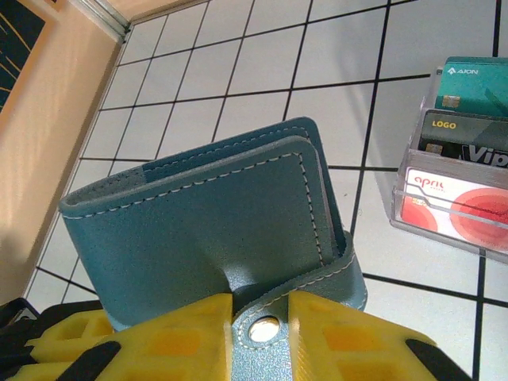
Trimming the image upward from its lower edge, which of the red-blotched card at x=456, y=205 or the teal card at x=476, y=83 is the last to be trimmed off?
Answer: the teal card
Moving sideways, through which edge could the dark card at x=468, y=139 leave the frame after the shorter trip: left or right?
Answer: right
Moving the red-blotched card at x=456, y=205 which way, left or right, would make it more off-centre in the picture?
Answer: right
